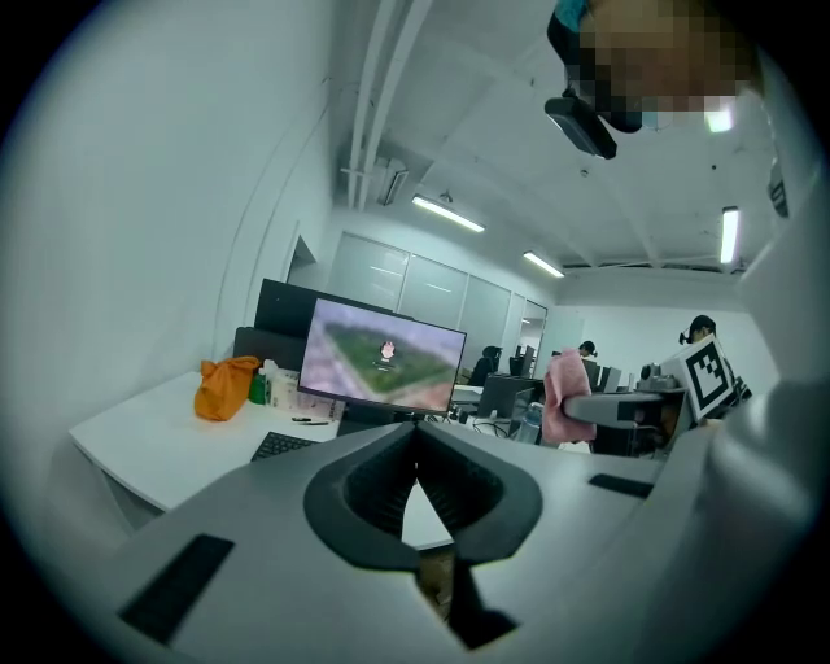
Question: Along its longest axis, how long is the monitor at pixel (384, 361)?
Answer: 528 mm, roughly.

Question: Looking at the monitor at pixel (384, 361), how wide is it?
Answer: My estimate is 319 mm.

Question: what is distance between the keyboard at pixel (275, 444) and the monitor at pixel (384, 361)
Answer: About 407 mm, straight-line.

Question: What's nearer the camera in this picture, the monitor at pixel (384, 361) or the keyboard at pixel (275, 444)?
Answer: That's the keyboard.

